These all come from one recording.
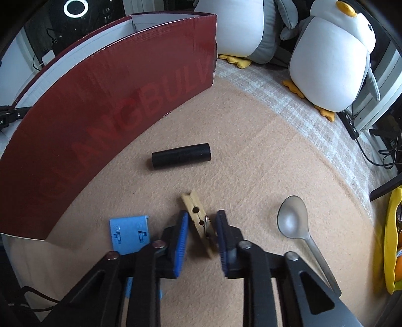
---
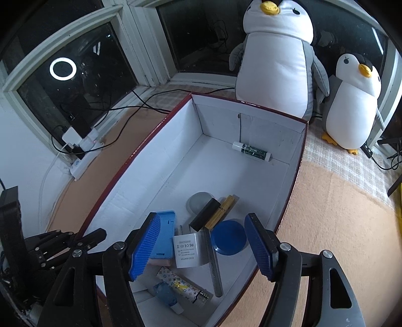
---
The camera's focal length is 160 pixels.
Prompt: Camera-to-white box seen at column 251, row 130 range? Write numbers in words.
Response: Twenty-four centimetres.

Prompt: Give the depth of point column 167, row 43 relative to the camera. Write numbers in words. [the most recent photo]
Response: Thirty-eight centimetres.

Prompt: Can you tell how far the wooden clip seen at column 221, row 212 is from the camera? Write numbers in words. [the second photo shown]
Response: Twenty-two centimetres.

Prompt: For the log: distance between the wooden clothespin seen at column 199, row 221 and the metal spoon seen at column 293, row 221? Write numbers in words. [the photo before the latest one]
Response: Eight centimetres.

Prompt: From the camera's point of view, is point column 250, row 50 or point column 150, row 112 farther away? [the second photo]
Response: Point column 150, row 112.

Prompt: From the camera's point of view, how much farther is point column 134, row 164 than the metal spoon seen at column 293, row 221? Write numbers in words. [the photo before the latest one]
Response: Three centimetres.

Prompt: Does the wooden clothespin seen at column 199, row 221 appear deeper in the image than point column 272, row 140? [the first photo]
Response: No.

